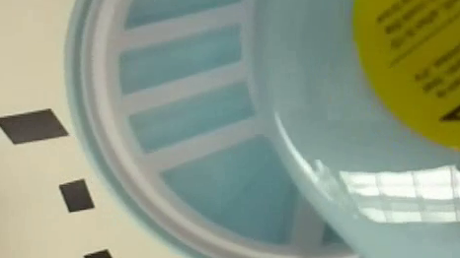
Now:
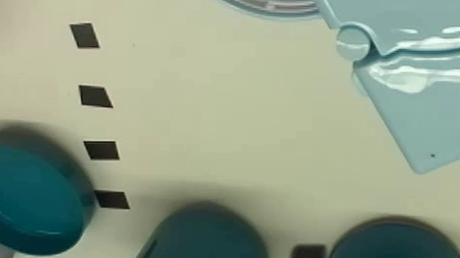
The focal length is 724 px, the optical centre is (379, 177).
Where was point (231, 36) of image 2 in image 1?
hidden
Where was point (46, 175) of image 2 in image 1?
out of view
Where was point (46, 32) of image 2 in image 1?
out of view
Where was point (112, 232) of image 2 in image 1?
out of view
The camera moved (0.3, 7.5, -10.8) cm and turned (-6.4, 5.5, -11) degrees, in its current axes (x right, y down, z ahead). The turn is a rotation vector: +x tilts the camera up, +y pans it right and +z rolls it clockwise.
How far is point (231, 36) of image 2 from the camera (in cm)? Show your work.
Match in image 1: hidden, so can't triangulate
Depth by eye ~ 53.6 cm
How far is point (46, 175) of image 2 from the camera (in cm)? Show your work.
Match in image 1: out of view, so can't triangulate
Depth by eye ~ 60.9 cm
